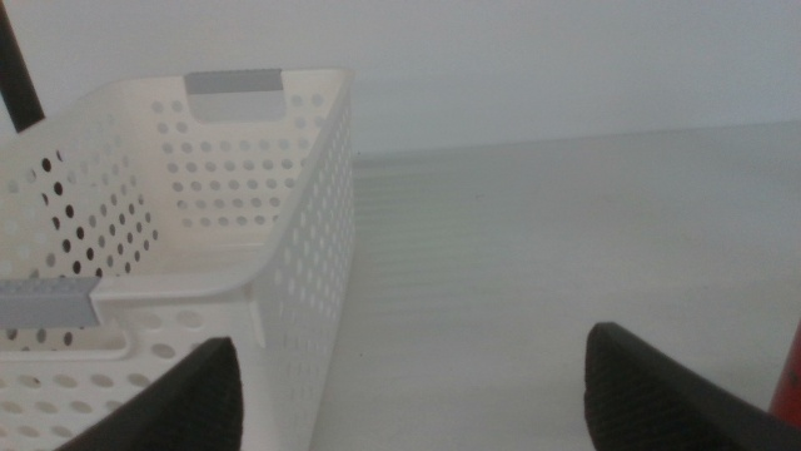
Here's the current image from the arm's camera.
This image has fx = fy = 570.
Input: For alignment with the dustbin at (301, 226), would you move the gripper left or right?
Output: Left!
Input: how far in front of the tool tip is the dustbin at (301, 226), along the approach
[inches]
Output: 5.5 inches ahead.
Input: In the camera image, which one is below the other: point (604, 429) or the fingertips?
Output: In the camera image, point (604, 429) is below the fingertips.
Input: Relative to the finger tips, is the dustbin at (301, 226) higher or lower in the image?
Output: In the image, the dustbin at (301, 226) appears higher than the finger tips.
